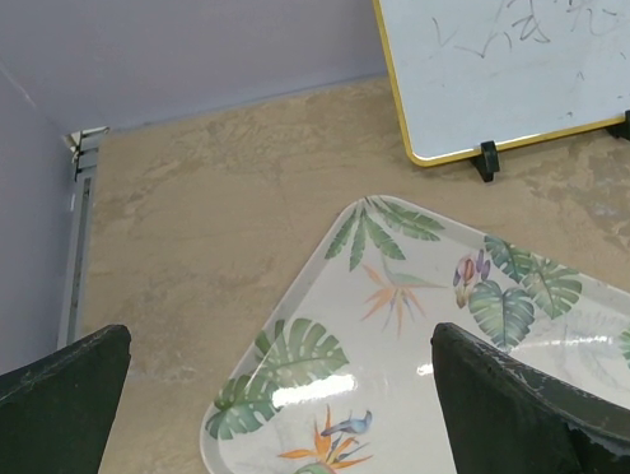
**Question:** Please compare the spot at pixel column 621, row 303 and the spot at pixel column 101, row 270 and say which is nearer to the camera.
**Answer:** The spot at pixel column 621, row 303

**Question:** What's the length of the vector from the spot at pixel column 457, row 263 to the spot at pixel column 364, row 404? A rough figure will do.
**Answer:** 159 millimetres

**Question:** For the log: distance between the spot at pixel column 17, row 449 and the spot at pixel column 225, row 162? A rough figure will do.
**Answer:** 513 millimetres

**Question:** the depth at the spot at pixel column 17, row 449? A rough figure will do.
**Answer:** 88 millimetres

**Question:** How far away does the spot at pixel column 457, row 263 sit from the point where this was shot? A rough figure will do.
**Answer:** 470 millimetres

